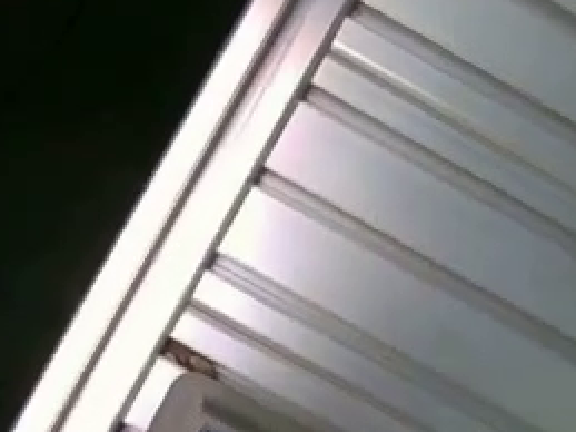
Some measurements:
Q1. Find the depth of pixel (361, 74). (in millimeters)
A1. 378 mm.

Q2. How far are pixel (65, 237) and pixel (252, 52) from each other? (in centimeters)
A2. 87.5 cm.

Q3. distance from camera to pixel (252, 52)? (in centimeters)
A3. 37.3 cm.

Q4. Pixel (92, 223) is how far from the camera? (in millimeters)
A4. 1198 mm.

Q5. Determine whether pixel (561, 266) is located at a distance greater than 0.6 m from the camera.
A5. No.

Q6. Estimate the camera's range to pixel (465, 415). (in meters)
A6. 0.364 m.

